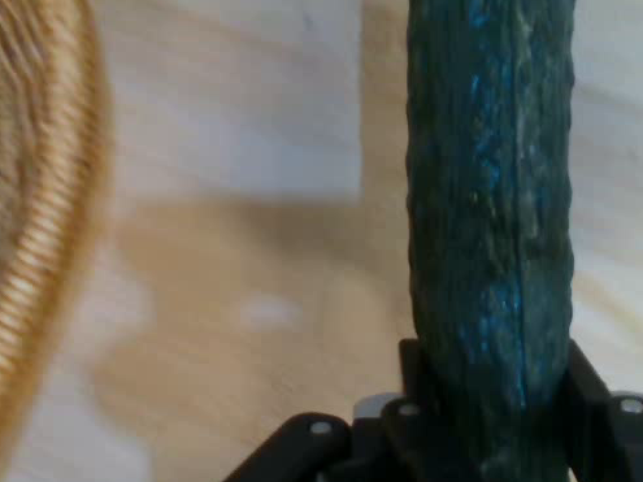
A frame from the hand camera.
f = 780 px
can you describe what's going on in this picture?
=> a dark green cucumber is held between black gripper fingers above a pale, wood-like surface. part of a round woven basket shows on the left, and shadows fall across the surface.
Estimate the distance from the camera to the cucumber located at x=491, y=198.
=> About 14.7 centimeters
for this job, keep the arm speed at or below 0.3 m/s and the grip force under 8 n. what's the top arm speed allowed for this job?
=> the arm can go up to 0.3 m/s.
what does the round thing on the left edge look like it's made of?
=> it looks like woven wicker or a similar natural fibre.
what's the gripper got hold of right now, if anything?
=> it's holding a dark green cucumber.
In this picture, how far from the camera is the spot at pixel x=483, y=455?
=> About 15.3 centimeters
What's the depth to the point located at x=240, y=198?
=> About 25.4 centimeters
